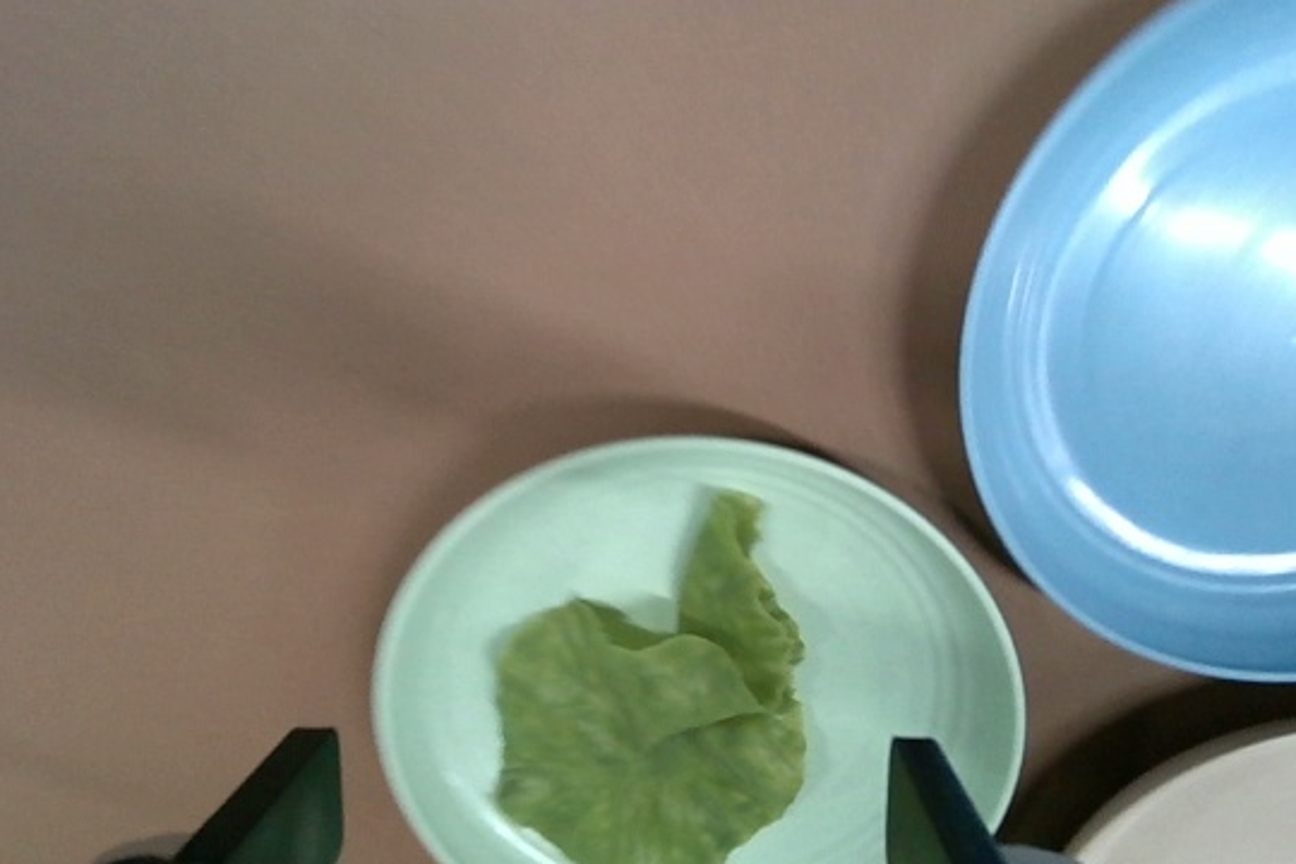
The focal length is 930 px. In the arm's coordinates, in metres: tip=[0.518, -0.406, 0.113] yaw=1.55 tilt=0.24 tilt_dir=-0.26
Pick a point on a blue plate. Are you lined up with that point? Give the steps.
Blue plate: pixel (1244, 325)
Where the gripper would land: (663, 510)
Error right in the image ≈ 0.160 m
Error up in the image ≈ 0.055 m
Image right, in the arm's axes = (cos(yaw), sin(yaw)) = (cos(1.55), sin(1.55)) = (0.021, 1.000)
Image up, in the arm's axes = (-sin(yaw), cos(yaw)) = (-1.000, 0.021)
Move = error right × image right + error up × image up = 0.160 × (0.021, 1.000) + 0.055 × (-1.000, 0.021) = (-0.052, 0.161) m
Target = tip + move = (0.518, -0.406) + (-0.052, 0.161) = (0.466, -0.245) m
Distance to move = √((-0.052)² + 0.161²) = 0.169 m
Lined up (within 0.02 m)? 0.169 ≥ 0.02, so no
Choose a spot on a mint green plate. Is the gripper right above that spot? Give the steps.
Mint green plate: pixel (908, 589)
Where the gripper would land: (663, 510)
Error right in the image ≈ 0.072 m
Error up in the image ≈ -0.022 m
Image right, in the arm's axes = (cos(yaw), sin(yaw)) = (cos(1.55), sin(1.55)) = (0.021, 1.000)
Image up, in the arm's axes = (-sin(yaw), cos(yaw)) = (-1.000, 0.021)
Move = error right × image right + error up × image up = 0.072 × (0.021, 1.000) + (-0.022) × (-1.000, 0.021) = (0.024, 0.072) m
Target = tip + move = (0.518, -0.406) + (0.024, 0.072) = (0.542, -0.334) m
Distance to move = √(0.024² + 0.072²) = 0.076 m
Lined up (within 0.02 m)? 0.076 ≥ 0.02, so no
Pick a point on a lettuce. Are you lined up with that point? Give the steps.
Lettuce: pixel (656, 728)
Where the gripper would land: (663, 510)
Error right in the image ≈ -0.003 m
Error up in the image ≈ -0.069 m
Image right, in the arm's axes = (cos(yaw), sin(yaw)) = (cos(1.55), sin(1.55)) = (0.021, 1.000)
Image up, in the arm's axes = (-sin(yaw), cos(yaw)) = (-1.000, 0.021)
Move = error right × image right + error up × image up = -0.003 × (0.021, 1.000) + (-0.069) × (-1.000, 0.021) = (0.069, -0.004) m
Target = tip + move = (0.518, -0.406) + (0.069, -0.004) = (0.587, -0.410) m
Distance to move = √(0.069² + (-0.004)²) = 0.069 m
Lined up (within 0.02 m)? 0.069 ≥ 0.02, so no
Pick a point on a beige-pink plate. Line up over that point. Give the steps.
Beige-pink plate: pixel (1280, 829)
Where the gripper would land: (663, 510)
Error right in the image ≈ 0.206 m
Error up in the image ≈ -0.119 m
Image right, in the arm's axes = (cos(yaw), sin(yaw)) = (cos(1.55), sin(1.55)) = (0.021, 1.000)
Image up, in the arm's axes = (-sin(yaw), cos(yaw)) = (-1.000, 0.021)
Move = error right × image right + error up × image up = 0.206 × (0.021, 1.000) + (-0.119) × (-1.000, 0.021) = (0.123, 0.204) m
Target = tip + move = (0.518, -0.406) + (0.123, 0.204) = (0.641, -0.202) m
Distance to move = √(0.123² + 0.204²) = 0.238 m
Lined up to begin with (within 0.02 m)? 0.238 ≥ 0.02, so no
